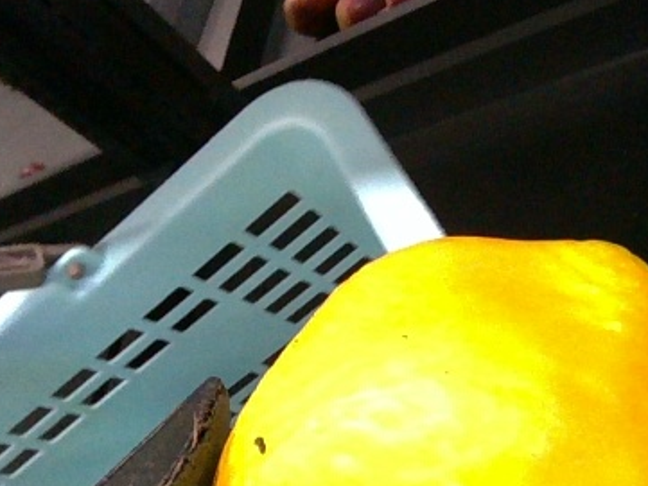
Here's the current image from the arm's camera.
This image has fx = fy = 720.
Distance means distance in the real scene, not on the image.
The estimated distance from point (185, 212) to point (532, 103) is 0.538 meters.
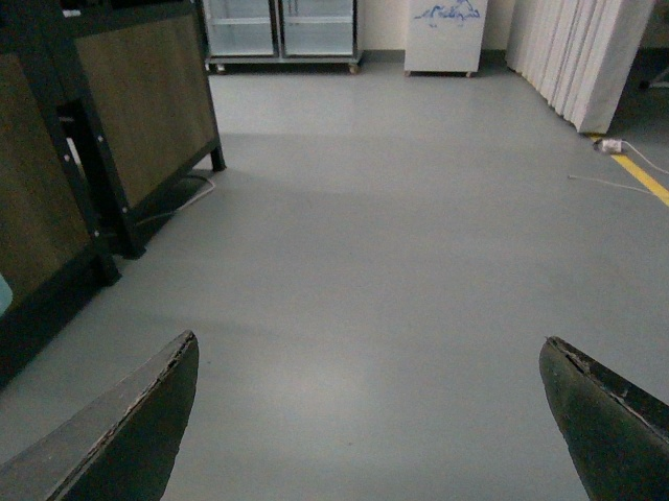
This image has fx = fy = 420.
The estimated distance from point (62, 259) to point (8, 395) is 0.296 meters.
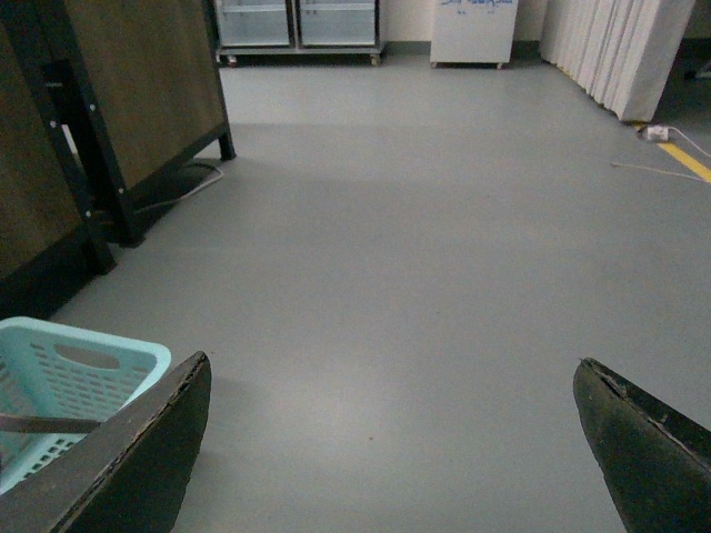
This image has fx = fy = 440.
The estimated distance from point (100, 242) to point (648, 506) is 1.149 meters.
